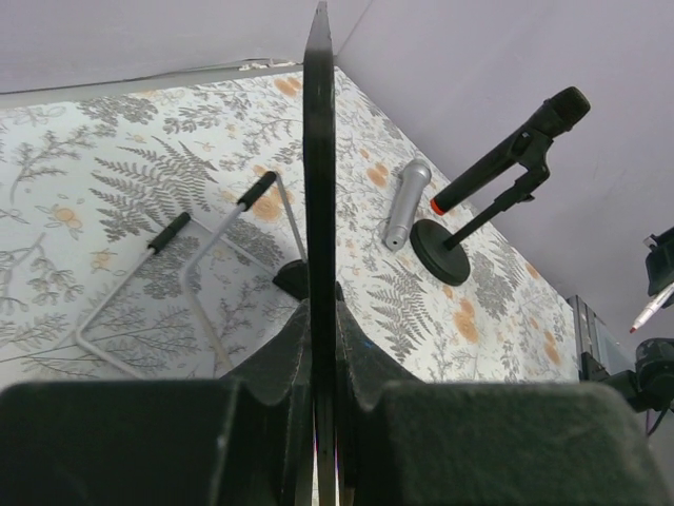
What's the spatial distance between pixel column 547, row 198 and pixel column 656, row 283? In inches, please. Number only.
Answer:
17.0
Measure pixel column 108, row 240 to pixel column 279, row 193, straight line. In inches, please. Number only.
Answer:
8.2
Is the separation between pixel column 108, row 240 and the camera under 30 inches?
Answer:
Yes.
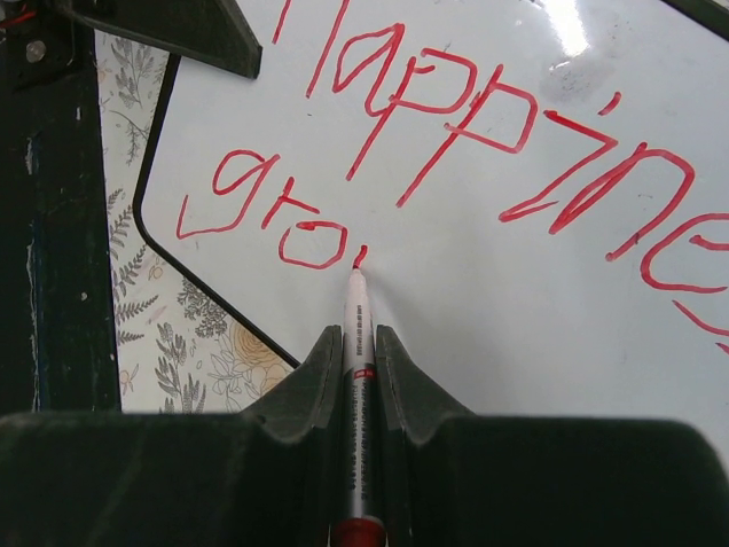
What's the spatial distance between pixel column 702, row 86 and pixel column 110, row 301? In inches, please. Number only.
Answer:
13.6
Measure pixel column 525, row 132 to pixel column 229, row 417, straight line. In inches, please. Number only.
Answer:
5.7
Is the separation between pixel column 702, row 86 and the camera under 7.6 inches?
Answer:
Yes.
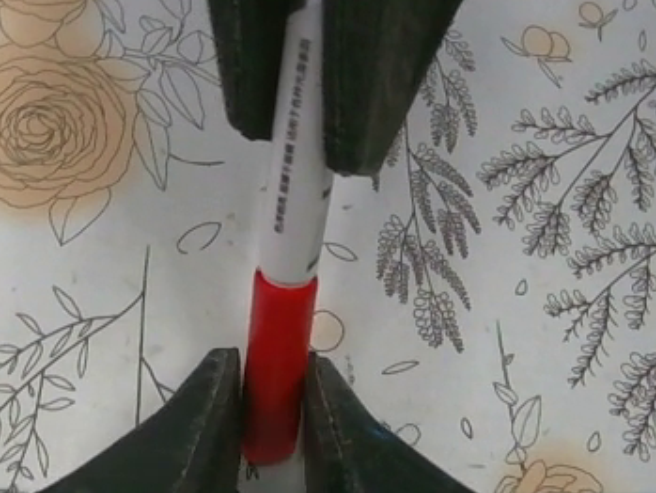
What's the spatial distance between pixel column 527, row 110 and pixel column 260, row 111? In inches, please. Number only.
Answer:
4.2
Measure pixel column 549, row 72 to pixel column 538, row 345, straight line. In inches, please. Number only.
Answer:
2.9
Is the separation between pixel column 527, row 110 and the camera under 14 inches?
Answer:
Yes.
